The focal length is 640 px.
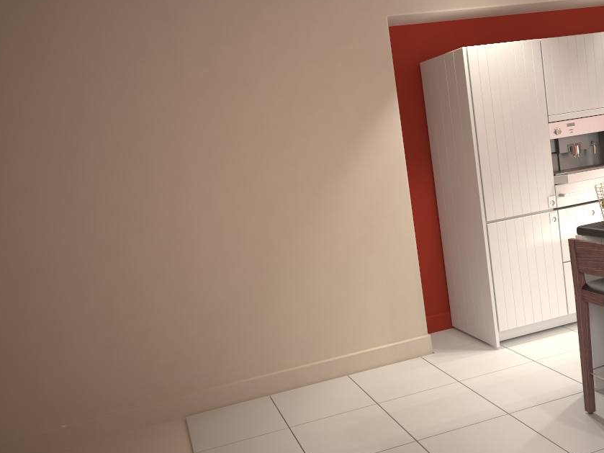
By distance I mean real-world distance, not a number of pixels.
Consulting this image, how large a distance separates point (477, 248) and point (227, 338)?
1988mm

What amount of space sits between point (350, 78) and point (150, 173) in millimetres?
1587

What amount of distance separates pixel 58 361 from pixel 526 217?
11.4 feet

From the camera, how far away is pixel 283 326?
4.68 meters

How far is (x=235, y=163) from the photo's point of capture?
176 inches

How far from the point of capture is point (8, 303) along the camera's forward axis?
13.7 ft

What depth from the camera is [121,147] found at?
4.28 metres

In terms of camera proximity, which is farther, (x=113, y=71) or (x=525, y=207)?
(x=525, y=207)

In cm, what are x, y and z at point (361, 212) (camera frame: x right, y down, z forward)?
(44, -11, 476)

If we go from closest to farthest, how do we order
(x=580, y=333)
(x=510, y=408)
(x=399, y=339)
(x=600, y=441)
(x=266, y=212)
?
(x=600, y=441), (x=580, y=333), (x=510, y=408), (x=266, y=212), (x=399, y=339)

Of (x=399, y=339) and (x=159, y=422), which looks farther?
(x=399, y=339)

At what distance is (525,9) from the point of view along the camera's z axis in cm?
526

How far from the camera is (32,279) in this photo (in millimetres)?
4208

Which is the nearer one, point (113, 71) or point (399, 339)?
point (113, 71)

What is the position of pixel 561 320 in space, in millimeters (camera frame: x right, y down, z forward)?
(2082, 758, 5072)

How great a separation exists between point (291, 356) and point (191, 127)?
1.79m

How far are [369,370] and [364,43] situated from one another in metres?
2.43

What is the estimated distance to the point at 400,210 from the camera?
4836 millimetres

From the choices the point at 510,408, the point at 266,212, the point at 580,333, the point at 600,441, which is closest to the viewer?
the point at 600,441

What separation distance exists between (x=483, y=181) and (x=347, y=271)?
47.5 inches

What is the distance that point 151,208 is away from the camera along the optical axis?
14.3 ft

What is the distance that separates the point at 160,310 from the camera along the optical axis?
444cm

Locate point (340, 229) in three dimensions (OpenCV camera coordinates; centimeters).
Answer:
(29, 2, 473)
